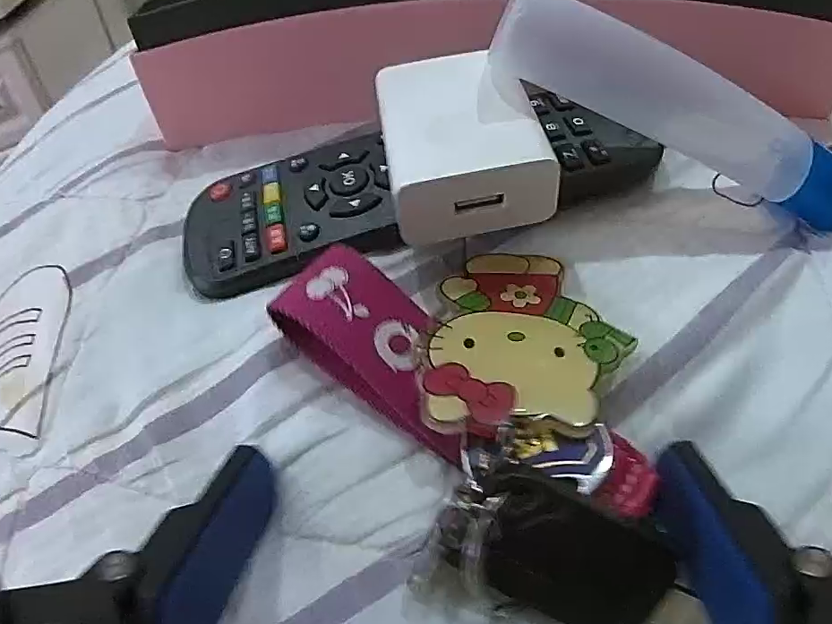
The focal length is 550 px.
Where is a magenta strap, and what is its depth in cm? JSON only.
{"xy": [339, 312], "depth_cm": 11.9}
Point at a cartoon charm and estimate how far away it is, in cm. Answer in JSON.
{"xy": [524, 348], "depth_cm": 11.9}
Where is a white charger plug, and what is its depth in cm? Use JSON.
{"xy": [469, 155], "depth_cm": 12.4}
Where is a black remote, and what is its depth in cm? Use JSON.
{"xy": [255, 227], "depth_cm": 14.7}
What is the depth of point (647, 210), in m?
0.155
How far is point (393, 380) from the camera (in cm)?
11.6
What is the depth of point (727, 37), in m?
0.165
